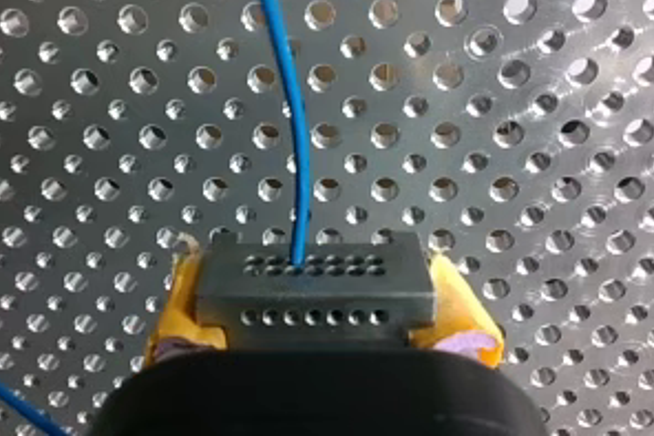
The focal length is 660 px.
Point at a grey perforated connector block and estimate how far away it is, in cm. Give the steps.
Location: (347, 302)
Edge pixels: (197, 293), (431, 290)
Apparent size = sqrt((431 - 197)^2 + (293 - 290)^2) = 234 px
True size: about 4.0 cm
Depth = focal length * true size / apparent size = 660 * 4.0 / 234 = 11.3 cm
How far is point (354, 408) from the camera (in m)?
0.076
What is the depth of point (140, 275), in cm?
25.7
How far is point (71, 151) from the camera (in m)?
0.237
